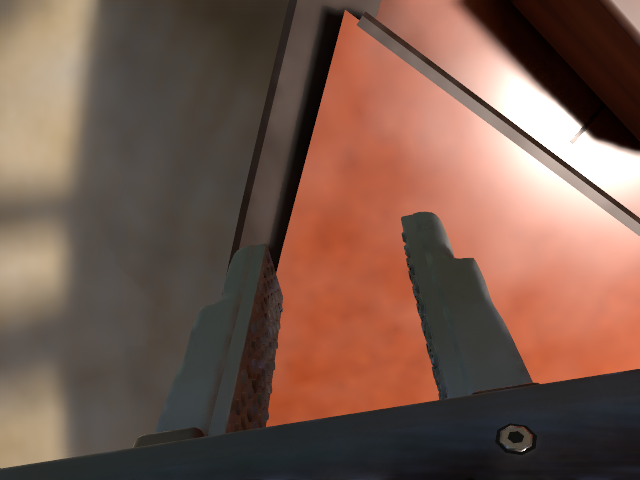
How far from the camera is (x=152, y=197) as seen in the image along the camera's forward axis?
1335mm

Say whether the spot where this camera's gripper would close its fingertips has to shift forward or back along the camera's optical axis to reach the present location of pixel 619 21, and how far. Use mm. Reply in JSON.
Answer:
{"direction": "forward", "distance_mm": 89}

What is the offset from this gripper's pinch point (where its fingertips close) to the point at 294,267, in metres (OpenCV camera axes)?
(-0.023, 0.013, 0.208)

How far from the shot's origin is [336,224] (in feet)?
1.183

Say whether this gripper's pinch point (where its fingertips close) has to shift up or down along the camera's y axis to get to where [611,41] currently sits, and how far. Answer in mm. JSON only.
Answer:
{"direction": "up", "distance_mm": 105}

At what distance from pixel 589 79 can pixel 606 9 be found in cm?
12.3

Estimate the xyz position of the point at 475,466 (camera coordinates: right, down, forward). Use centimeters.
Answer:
(1.8, 2.7, 6.5)

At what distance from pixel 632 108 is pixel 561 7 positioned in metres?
0.089

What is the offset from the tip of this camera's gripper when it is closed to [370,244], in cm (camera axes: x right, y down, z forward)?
(2.7, -0.2, 19.9)

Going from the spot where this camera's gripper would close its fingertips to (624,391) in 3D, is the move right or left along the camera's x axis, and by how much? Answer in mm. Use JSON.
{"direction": "right", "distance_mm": 33}

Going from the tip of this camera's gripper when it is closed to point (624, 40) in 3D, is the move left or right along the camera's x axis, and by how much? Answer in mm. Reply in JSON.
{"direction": "right", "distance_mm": 139}

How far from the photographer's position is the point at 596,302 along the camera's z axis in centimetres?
37.0

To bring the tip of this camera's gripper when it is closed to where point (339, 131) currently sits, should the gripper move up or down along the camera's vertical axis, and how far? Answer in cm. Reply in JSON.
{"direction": "up", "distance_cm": 7.2}

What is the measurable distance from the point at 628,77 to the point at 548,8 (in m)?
0.059

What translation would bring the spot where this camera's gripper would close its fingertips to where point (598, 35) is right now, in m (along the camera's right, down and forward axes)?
(0.138, -0.111, 0.123)

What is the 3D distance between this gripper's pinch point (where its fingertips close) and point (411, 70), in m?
0.198

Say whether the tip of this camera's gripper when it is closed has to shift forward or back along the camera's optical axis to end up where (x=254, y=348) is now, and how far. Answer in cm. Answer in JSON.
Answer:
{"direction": "back", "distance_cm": 3.9}

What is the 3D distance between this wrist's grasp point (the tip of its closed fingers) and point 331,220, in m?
0.196

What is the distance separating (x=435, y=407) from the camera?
75 mm

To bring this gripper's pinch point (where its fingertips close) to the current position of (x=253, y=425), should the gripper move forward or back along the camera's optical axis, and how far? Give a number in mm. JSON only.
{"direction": "back", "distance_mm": 50}
